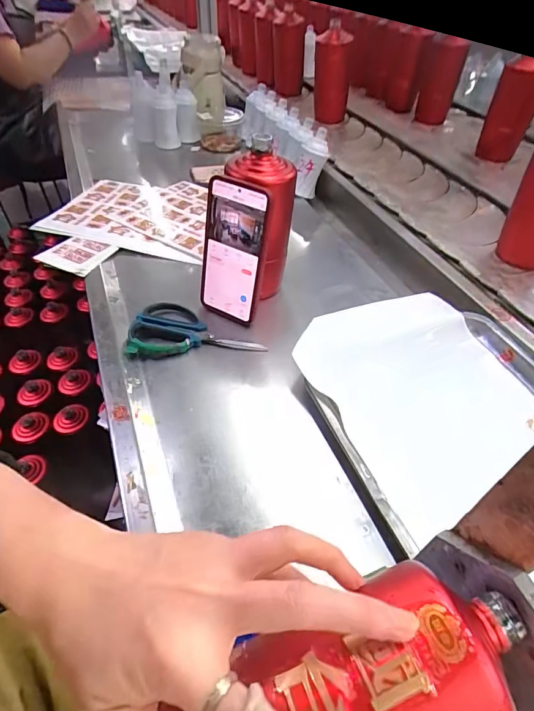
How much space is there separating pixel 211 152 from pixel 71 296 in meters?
0.611

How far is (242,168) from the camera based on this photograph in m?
0.482

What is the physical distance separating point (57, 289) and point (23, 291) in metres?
0.092

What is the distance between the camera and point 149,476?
383 millimetres

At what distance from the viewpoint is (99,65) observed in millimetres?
1532

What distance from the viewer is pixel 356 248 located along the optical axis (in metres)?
0.753

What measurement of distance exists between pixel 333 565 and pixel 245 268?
1.179ft

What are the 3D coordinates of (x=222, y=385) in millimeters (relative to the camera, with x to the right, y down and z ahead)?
(-50, 34, 467)

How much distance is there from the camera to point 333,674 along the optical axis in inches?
7.23

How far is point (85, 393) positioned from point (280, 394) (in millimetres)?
708

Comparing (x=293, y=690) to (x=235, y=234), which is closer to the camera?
(x=293, y=690)

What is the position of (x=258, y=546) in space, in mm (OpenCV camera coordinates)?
(-4, 97, 208)

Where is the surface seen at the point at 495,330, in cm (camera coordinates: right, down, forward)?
(28.6, -3.1, 51.7)

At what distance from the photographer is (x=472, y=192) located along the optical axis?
2.567 feet

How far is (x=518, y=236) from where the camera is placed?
2.025 feet

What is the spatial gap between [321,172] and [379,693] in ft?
2.732

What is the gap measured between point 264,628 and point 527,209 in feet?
2.108

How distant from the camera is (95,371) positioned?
3.337 feet

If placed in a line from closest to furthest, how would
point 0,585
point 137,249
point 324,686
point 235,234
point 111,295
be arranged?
1. point 324,686
2. point 0,585
3. point 235,234
4. point 111,295
5. point 137,249

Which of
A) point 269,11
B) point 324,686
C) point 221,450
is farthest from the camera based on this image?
point 269,11

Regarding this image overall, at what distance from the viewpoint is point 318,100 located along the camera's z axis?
43.72 inches

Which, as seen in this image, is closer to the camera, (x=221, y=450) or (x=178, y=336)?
(x=221, y=450)

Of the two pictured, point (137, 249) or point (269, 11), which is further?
point (269, 11)
